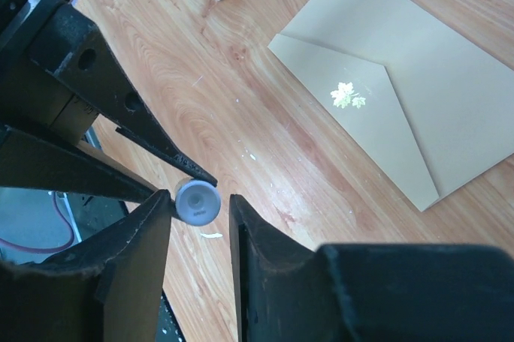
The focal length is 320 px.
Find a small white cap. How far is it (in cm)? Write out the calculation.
Position in the image: (198, 199)
Opposite edges: (175, 202), (220, 202)
Size in the image = 220 − 175 = 45 px
Actual size ≈ 1.9 cm
Distance from the camera = focal length × actual size / size in the image = 320 × 1.9 / 45 = 13.5 cm
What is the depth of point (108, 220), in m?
0.51
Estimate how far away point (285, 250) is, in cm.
7.9
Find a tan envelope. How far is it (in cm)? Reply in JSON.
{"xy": [441, 124], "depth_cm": 25.0}
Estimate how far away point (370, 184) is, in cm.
28.0
